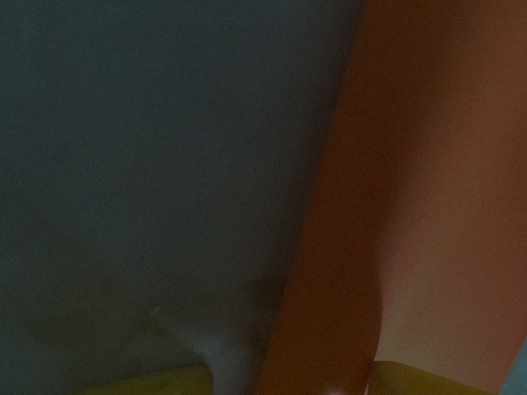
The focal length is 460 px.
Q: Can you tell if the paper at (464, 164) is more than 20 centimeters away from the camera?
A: No.
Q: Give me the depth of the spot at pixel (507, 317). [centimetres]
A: 12.3 centimeters.
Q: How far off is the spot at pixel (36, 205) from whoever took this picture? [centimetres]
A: 6.6 centimeters.
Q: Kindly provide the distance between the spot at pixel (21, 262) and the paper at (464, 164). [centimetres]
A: 8.0 centimeters.
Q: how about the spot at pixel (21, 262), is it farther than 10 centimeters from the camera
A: No.
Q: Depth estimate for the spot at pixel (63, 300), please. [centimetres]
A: 7.3 centimeters.
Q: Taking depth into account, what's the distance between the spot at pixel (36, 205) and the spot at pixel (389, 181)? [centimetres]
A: 5.8 centimeters.
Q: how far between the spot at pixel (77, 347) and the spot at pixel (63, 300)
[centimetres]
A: 1.0 centimeters.
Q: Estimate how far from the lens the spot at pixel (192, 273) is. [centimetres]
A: 8.0 centimeters.
